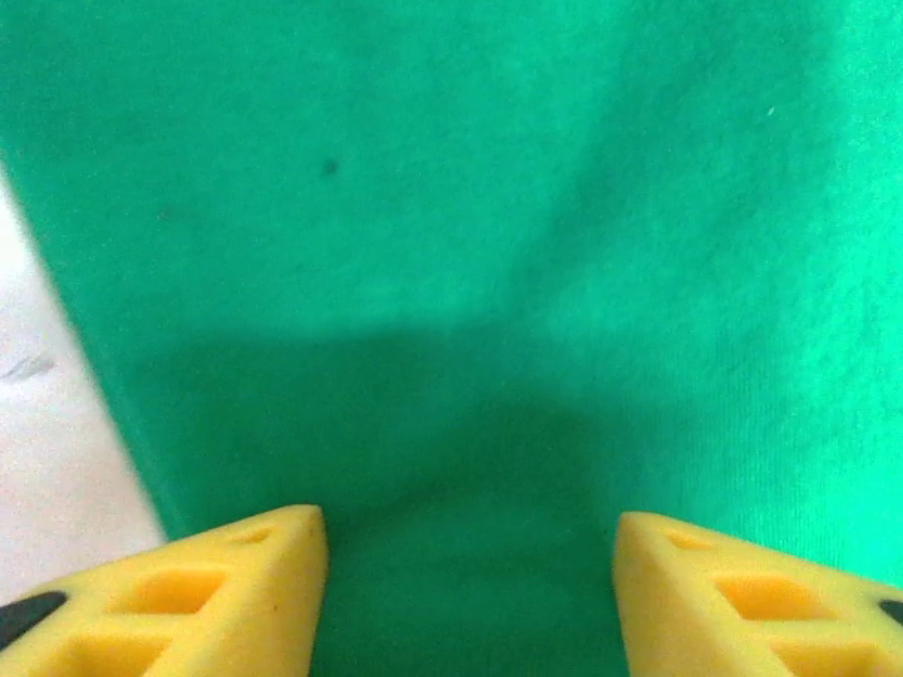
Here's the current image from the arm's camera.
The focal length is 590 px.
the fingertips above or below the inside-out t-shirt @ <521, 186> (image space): below
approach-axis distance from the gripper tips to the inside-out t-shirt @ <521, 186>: 0.029 meters
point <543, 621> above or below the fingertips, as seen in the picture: below
